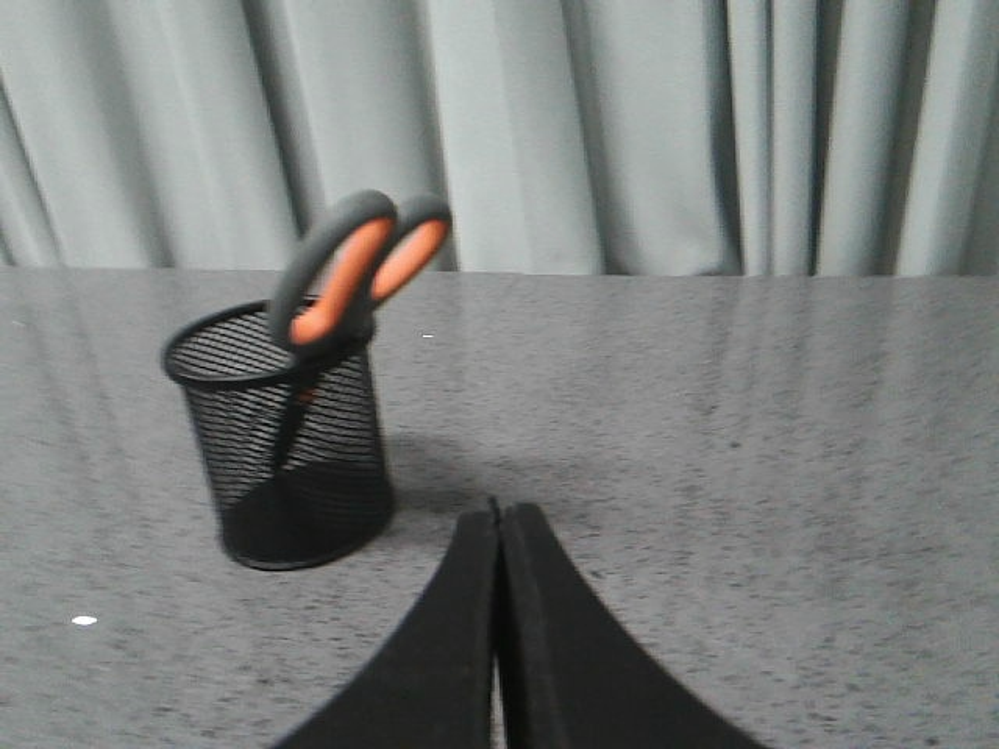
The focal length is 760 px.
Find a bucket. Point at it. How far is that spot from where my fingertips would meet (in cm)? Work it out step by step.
Where the fingertips would meet: at (509, 565), depth ≈ 11.7 cm
Bucket: at (289, 445), depth ≈ 31.1 cm
Ahead = object depth - fingertip depth = 31.1 - 11.7 = 19.4 cm
Right of the fingertips ≈ -8.8 cm
Down from the fingertips ≈ 0.4 cm
Distance = √(ahead² + right² + down²) = √(19.4² + (-8.8)² + 0.4²) = 21.3 cm
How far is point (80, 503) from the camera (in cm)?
39.7
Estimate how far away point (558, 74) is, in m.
0.599
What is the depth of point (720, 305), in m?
0.561
